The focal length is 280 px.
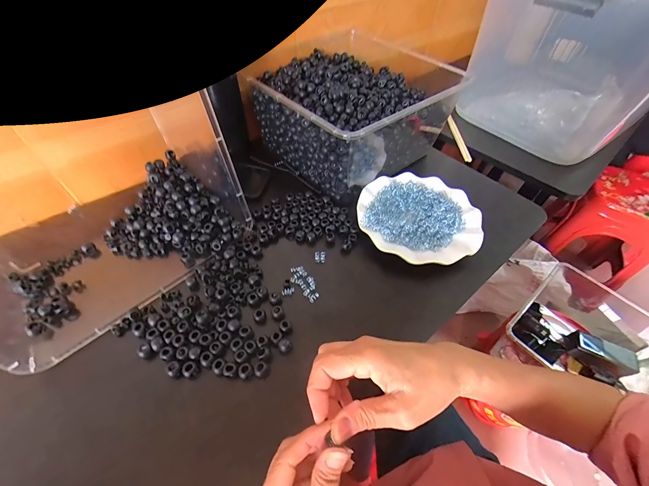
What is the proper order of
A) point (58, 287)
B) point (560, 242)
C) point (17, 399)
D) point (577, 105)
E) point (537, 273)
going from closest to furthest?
point (17, 399) < point (58, 287) < point (577, 105) < point (537, 273) < point (560, 242)

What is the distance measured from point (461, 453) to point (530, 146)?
1.878ft

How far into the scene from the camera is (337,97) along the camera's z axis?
0.431 meters

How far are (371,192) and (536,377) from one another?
0.314 meters

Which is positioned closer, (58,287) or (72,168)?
(58,287)

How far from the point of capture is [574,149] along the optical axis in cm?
55.0

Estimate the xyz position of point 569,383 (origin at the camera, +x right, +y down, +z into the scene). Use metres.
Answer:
(0.242, 0.139, 0.280)

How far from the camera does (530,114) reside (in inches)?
22.52

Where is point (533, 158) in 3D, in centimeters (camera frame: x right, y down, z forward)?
(43.2, -17.5, 58.6)

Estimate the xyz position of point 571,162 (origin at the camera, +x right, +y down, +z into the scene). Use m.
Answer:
(0.470, -0.154, 0.540)

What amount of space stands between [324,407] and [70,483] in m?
0.273

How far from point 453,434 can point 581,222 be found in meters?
1.020

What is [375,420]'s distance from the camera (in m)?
0.218

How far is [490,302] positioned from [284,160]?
945mm

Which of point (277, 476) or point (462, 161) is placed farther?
point (462, 161)

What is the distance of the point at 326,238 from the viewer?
43.1 centimetres

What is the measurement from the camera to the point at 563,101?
0.556 meters

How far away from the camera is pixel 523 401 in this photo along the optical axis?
0.840 ft

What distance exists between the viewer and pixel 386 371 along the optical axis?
22.1 centimetres

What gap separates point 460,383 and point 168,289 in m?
0.345

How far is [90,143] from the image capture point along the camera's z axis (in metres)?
0.436

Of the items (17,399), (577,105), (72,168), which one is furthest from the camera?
(577,105)

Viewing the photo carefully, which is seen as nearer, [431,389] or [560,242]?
[431,389]
